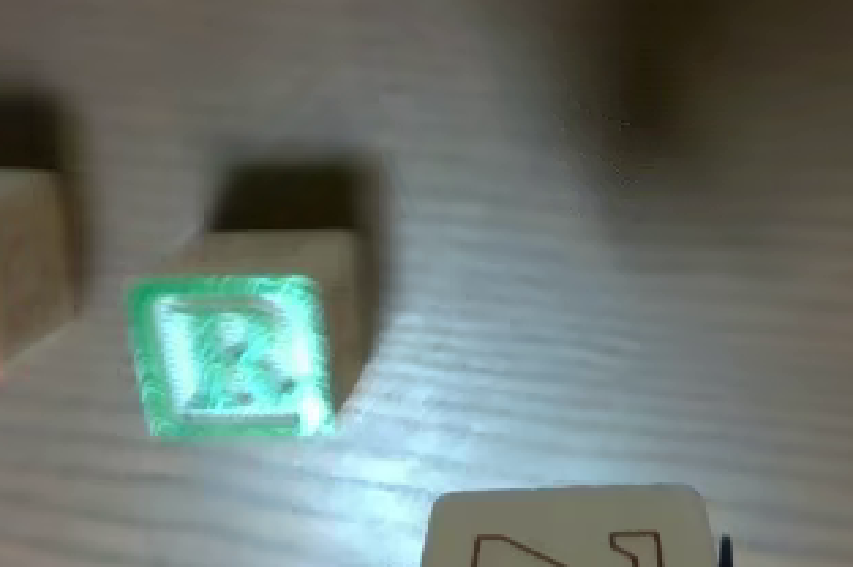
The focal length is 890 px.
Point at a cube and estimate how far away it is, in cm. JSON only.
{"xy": [246, 336], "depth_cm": 14.1}
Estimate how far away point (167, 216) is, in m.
0.165
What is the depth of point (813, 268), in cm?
16.4
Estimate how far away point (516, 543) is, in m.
0.089
